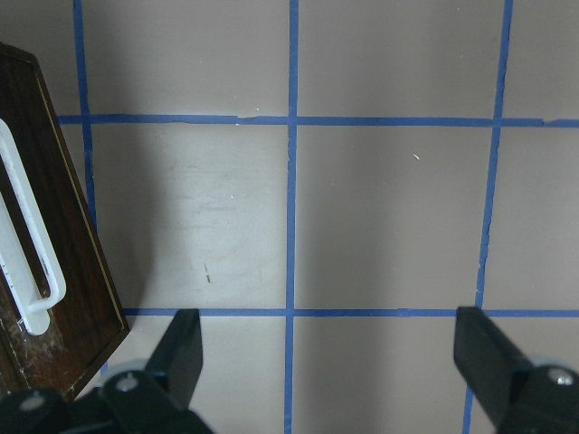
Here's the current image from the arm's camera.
How far sideways must you move the gripper to be aligned with the white handle, in centimetres? -> 23.2 left
how far forward must the claw go to be level with the white handle
I need it in centimetres. Leave out the unit. -> 17.1
